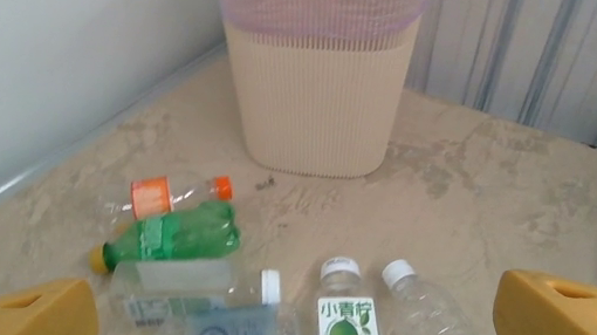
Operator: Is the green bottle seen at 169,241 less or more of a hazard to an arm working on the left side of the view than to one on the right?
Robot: more
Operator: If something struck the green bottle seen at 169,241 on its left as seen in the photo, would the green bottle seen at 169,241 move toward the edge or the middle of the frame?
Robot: the middle
